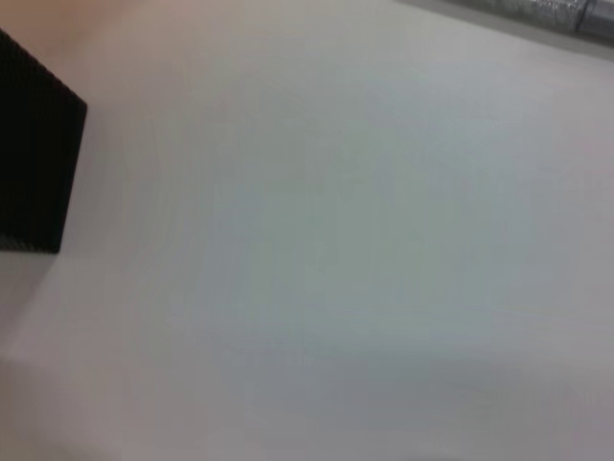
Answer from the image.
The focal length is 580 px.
- I'd like to know the distance between the pen holder at (34,154) and the surface at (279,61). Round it. Reply in plain English.
- I get 11 centimeters.
- Find the distance between the pen holder at (34,154) and the camera. Round it. Reply in plain English.
- Estimated at 23 centimeters.
- Checking: how far is the surface at (331,230) from my camera right now? Round it. Reply in plain English.
- About 23 centimeters.
- Tell me if the surface at (394,158) is nearer to the camera than 44 centimeters. True or false?
- true
- What's the distance to the surface at (517,305) from the camera position? Round it. Reply in plain English.
- The depth is 21 centimeters.
- Straight-line distance, the surface at (517,305) to the surface at (394,158)? Round it. Reply in plain English.
- My estimate is 7 centimeters.
- Roughly how much farther back than the surface at (550,416) is the surface at (279,61)? Round it. Reply in plain English.
- Roughly 5 centimeters.
- The surface at (425,68) is how far from the camera? Round it. Reply in plain English.
- Around 24 centimeters.
